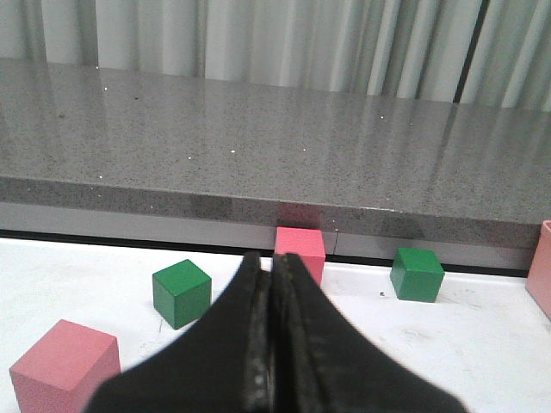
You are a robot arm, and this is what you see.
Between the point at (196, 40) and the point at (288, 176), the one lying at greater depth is the point at (196, 40).
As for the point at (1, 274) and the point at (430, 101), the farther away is the point at (430, 101).
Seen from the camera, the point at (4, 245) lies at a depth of 57.1 cm.
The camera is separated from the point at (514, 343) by 49.8 cm.
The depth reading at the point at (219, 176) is 60.0 cm.
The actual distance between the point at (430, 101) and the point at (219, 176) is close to 74.9 cm.
